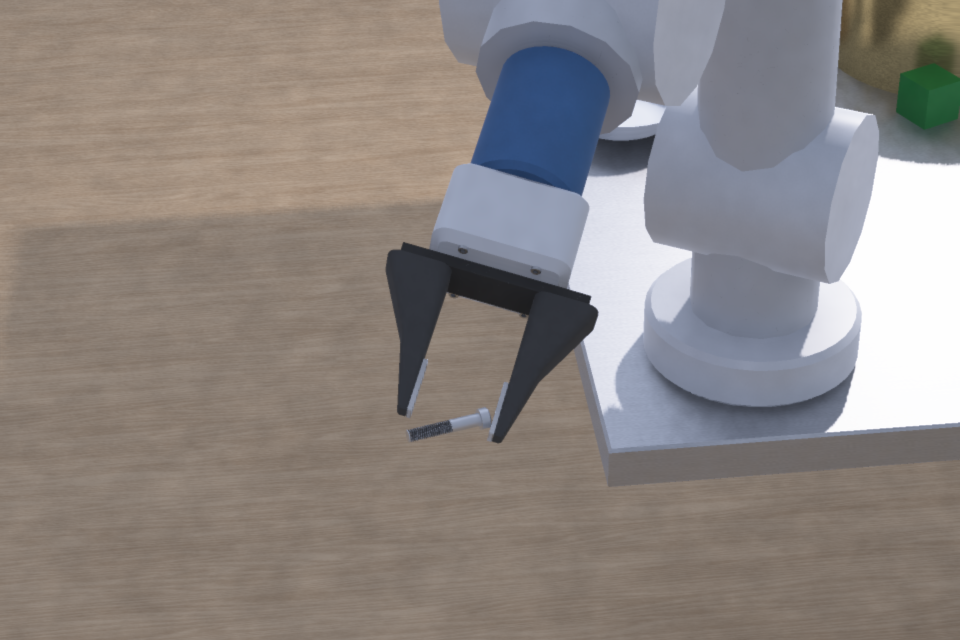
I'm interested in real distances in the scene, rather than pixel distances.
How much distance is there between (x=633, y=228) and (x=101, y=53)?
6.626ft

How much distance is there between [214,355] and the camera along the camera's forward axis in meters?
2.542

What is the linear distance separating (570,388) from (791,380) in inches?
48.96

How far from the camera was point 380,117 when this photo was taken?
3068 millimetres

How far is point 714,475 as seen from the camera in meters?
1.230

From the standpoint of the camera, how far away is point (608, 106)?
0.976 meters

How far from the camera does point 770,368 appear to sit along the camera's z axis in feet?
4.017

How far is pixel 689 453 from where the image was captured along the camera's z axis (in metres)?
1.218

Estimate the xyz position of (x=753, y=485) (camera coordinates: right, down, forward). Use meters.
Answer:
(0.319, 0.193, 2.306)

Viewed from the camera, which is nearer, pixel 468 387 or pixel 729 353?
pixel 729 353

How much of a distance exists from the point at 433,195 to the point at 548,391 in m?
0.508

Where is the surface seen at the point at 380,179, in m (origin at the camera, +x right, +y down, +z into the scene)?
(-0.147, -0.207, 2.909)

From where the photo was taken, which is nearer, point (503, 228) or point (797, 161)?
point (503, 228)

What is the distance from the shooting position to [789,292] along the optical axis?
123.0 cm

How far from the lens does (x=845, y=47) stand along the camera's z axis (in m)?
1.610

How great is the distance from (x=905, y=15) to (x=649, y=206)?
0.442 meters

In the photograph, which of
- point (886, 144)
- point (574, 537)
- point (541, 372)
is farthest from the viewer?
point (574, 537)
